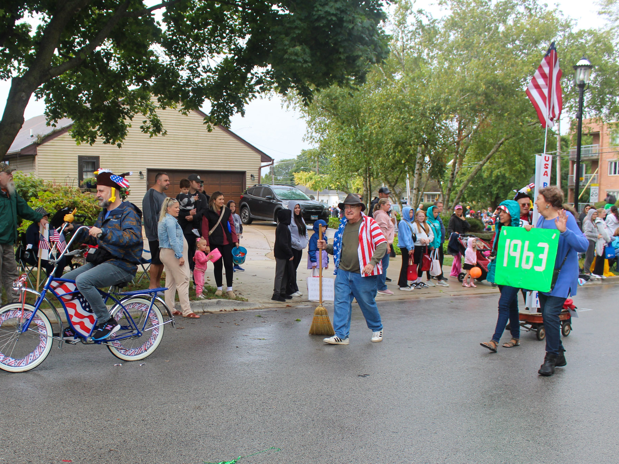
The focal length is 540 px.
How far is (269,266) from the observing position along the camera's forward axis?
45.9ft

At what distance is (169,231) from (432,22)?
89.4 feet

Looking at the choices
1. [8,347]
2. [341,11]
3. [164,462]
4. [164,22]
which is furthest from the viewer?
[164,22]

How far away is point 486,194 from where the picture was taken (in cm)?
6906

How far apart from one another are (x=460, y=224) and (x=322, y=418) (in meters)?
9.67

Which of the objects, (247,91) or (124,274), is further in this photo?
(247,91)

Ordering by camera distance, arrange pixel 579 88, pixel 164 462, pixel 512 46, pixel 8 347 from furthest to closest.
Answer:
pixel 512 46 > pixel 579 88 > pixel 8 347 > pixel 164 462

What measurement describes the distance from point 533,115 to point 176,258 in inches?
1063

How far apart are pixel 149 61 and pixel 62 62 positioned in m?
2.11

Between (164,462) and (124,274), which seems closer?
(164,462)

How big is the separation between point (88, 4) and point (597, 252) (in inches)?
530

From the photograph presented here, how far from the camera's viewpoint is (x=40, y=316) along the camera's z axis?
536 cm

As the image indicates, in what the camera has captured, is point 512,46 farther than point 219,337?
Yes

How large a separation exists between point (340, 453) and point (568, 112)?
3362 centimetres

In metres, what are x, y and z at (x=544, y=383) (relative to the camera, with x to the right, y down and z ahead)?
(2.31, 1.49, 5.34)

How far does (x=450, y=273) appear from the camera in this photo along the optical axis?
46.0ft

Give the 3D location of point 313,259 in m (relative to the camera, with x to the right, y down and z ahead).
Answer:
(0.08, 0.51, 10.27)

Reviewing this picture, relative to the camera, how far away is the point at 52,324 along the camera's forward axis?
7398mm

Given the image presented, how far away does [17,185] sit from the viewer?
11136 millimetres

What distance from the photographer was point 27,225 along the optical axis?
34.2 ft

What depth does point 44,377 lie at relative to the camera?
17.0 ft

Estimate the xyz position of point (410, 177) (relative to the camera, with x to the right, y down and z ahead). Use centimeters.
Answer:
(606, -324, 3261)

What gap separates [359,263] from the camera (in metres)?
6.72
